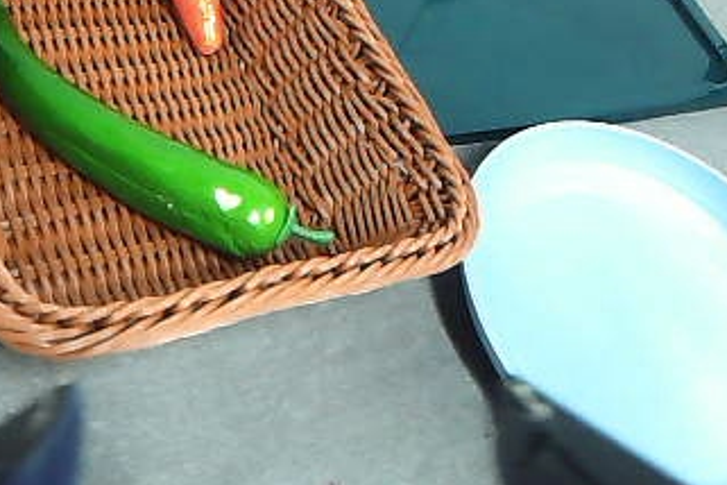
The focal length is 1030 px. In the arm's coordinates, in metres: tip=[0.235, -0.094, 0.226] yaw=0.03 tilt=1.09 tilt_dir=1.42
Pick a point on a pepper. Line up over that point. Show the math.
Pepper: pixel (134, 146)
Where the gripper would land: below the picture
Error right in the picture ≈ -0.006 m
Error up in the picture ≈ 0.192 m
Picture right, in the arm's axes = (cos(yaw), sin(yaw)) = (cos(0.03), sin(0.03)) = (1.000, 0.030)
Picture up, in the arm's axes = (-sin(yaw), cos(yaw)) = (-0.030, 1.000)
Move = error right × picture right + error up × picture up = -0.006 × (1.000, 0.030) + 0.192 × (-0.030, 1.000) = (-0.012, 0.192) m
Target = tip + move = (0.235, -0.094) + (-0.012, 0.192) = (0.223, 0.098) m
Distance to move = √((-0.012)² + 0.192²) = 0.192 m
Lined up before moving (within 0.02 m)? 0.192 ≥ 0.02, so no
